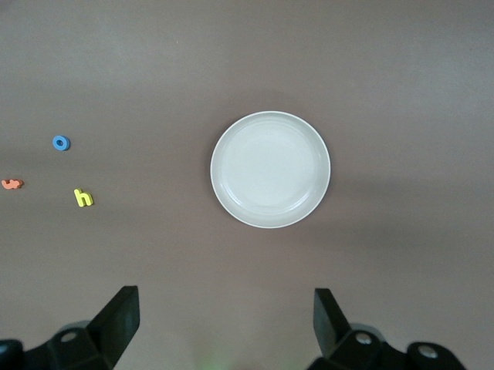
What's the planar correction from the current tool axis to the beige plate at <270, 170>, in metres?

Right by 0.051 metres, then up by 0.045 metres

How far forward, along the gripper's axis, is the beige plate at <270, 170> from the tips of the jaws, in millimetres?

358 millimetres

